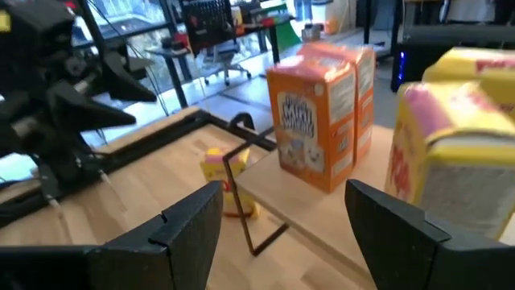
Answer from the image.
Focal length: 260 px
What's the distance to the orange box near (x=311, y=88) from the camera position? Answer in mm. Its depth is about 217 mm.
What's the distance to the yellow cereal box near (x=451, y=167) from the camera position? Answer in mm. Its depth is about 110 mm.
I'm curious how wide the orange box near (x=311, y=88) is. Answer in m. I'd put it at 0.078 m.
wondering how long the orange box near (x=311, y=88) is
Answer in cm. I'd put the orange box near (x=311, y=88) at 12.6 cm.
